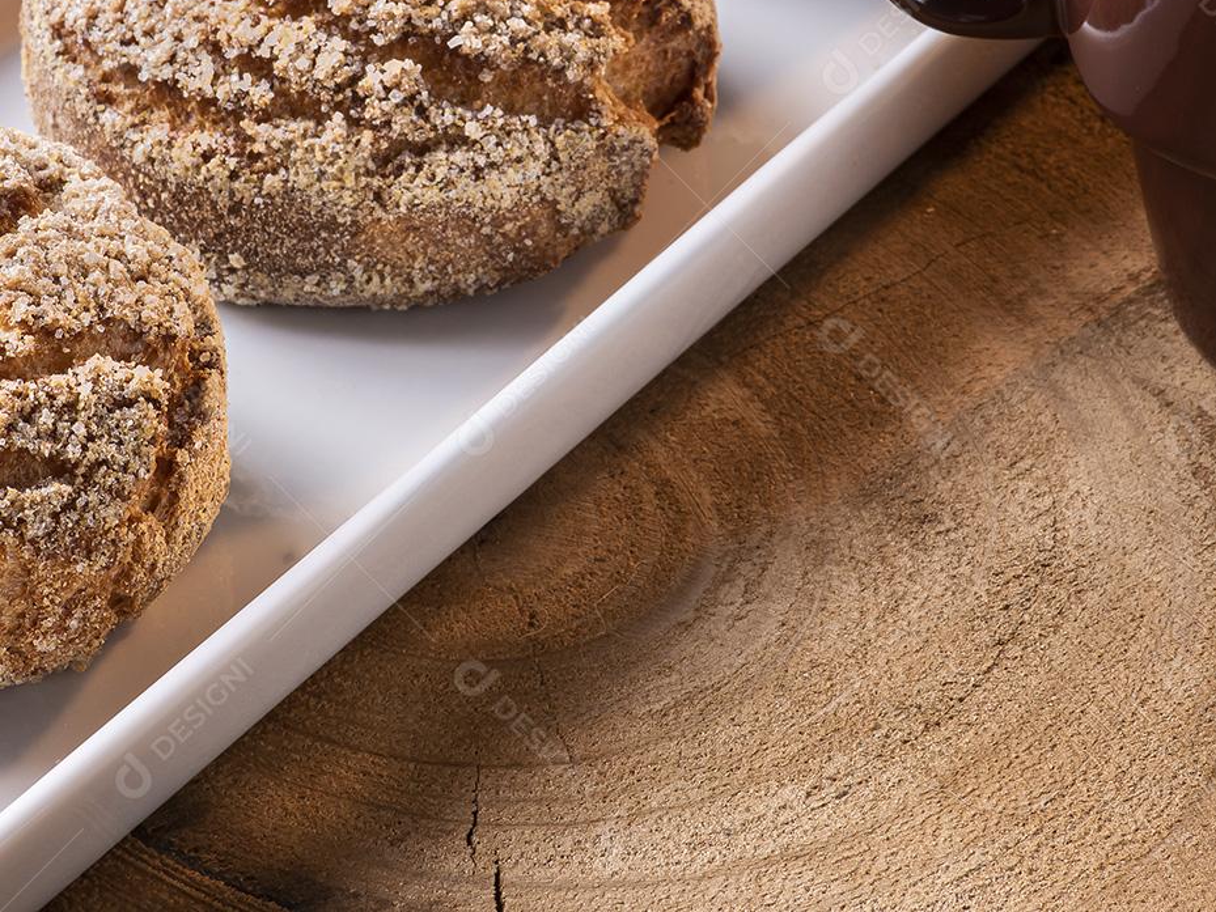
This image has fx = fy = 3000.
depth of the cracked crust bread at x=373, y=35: 40.5 cm
